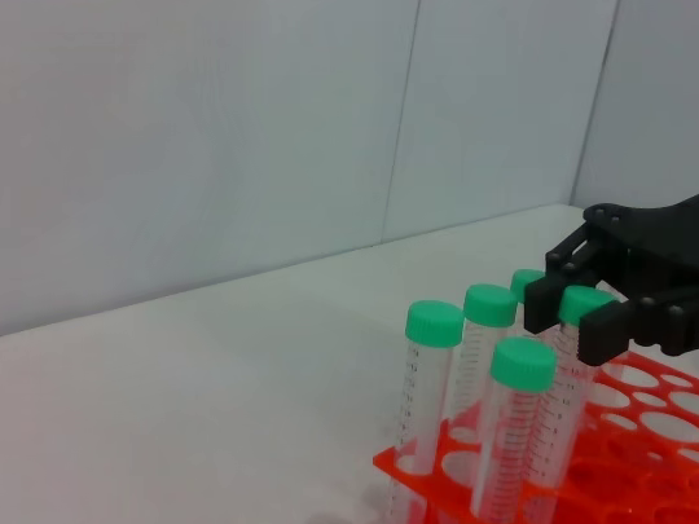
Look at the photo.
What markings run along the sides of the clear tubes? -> White graduation lines
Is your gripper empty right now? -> No, it's on a capped tube.
Estimate the distance between the camera and the rack near (676,456). Use mm. -> 352
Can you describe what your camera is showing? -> A black gripper is at the green cap of a clear tube, among several similar tubes in a red rack with round holes, on a pale surface in front of white panels.
